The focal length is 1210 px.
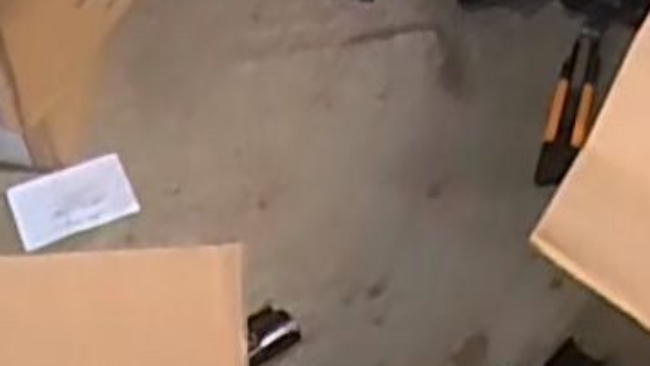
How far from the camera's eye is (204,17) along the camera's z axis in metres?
1.162

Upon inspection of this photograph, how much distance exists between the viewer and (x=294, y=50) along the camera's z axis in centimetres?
111.9

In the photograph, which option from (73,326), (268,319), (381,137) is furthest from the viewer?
(381,137)

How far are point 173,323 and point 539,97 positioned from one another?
454 mm

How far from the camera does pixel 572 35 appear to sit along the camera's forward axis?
1099 mm

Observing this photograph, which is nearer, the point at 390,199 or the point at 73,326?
the point at 73,326

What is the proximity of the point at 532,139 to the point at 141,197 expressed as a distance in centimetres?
33.0

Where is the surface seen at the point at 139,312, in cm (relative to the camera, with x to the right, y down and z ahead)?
(-11.2, 7.8, 72.7)

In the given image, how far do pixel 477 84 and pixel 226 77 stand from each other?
22.6cm

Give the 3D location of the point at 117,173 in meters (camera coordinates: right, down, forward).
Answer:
(-0.175, -0.008, 1.024)

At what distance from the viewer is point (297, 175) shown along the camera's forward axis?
3.336 feet

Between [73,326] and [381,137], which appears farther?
[381,137]

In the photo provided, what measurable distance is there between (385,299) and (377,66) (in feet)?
0.840

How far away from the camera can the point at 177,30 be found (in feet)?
3.773

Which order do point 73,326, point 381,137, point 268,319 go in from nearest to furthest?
point 73,326
point 268,319
point 381,137

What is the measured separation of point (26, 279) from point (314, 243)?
0.947 feet

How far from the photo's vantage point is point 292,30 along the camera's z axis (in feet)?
3.743

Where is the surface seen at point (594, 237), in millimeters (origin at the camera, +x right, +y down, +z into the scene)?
(168, 34, 756)

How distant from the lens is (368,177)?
1.006 metres

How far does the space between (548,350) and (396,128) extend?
250mm

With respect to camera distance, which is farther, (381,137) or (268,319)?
(381,137)

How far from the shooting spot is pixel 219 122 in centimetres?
106.1

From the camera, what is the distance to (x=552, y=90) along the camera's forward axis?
1.051 meters
